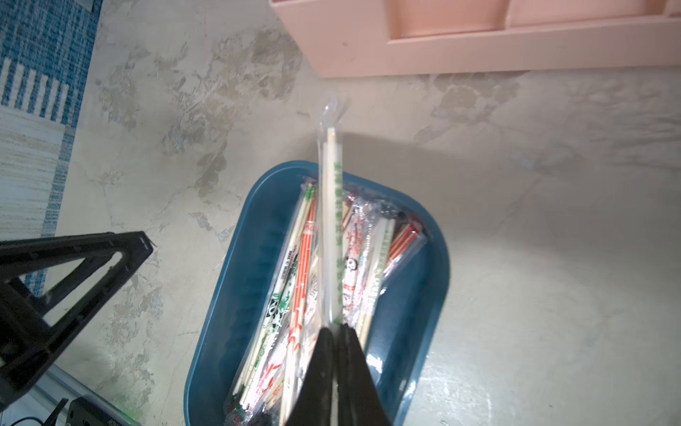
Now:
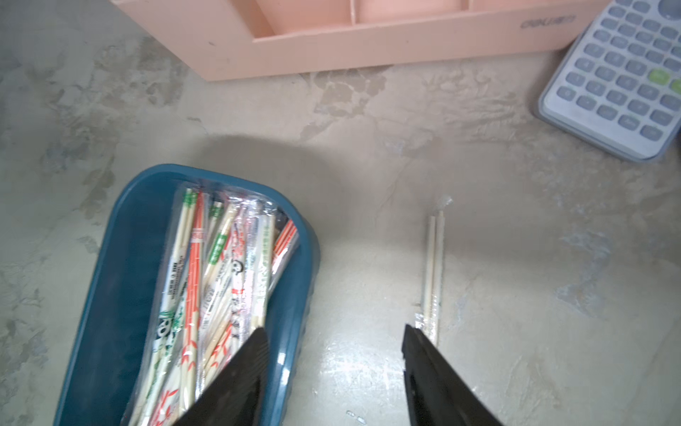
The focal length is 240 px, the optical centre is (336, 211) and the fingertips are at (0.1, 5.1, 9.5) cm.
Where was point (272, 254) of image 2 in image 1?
[388, 258]
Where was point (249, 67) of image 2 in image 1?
[370, 67]
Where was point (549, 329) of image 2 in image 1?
out of view
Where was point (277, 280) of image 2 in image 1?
[389, 283]
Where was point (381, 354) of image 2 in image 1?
[485, 374]
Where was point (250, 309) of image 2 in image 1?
[360, 306]
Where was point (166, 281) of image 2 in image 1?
[281, 267]
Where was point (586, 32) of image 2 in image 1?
out of view
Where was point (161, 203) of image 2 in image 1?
[284, 195]
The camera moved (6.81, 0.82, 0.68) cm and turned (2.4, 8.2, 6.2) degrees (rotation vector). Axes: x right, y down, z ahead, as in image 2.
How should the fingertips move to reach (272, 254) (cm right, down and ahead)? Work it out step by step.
Same point in image 1: (388, 258)
Lens distortion: small
With the camera's turn undone = (388, 258) rotated by (-2.4, -8.2, -6.2) degrees = (358, 263)
Parallax in x = 358 - 272 = 86 px
Pixels from centre = 358 - 336 = 22 px
Depth = (focal length · move right - pixels from centre · move ahead) / parallax = (240 · 6.81 - 22 · 0.68) / 86 = (1634.4 - 14.96) / 86 = 1619.44 / 86 = 18.8 cm
Right of the camera ≈ -5.0 cm
Down from the camera ≈ 3.2 cm
From the fingertips = (right, down, depth) - fingertips = (-5.0, 3.2, 18.8) - (0.1, 5.1, 9.5) = (-5.1, -1.9, 9.3) cm
If I closed now, would that point be between the fingertips? no
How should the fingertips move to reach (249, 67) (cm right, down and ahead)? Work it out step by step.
Same point in image 1: (370, 67)
Lens distortion: small
With the camera's turn undone = (370, 67) rotated by (-2.4, -8.2, -6.2) degrees = (320, 80)
Parallax in x = 320 - 249 = 71 px
Pixels from centre = 320 - 336 = -16 px
Depth = (focal length · move right - pixels from centre · move ahead) / parallax = (240 · 6.81 - (-16) · 0.68) / 71 = (1634.4 - (-10.88)) / 71 = 1645.28 / 71 = 23.2 cm
Right of the camera ≈ -8.3 cm
Down from the camera ≈ -13.0 cm
From the fingertips = (right, down, depth) - fingertips = (-8.3, -13.0, 23.2) - (0.1, 5.1, 9.5) = (-8.4, -18.1, 13.7) cm
If I closed now, would that point be between the fingertips? no
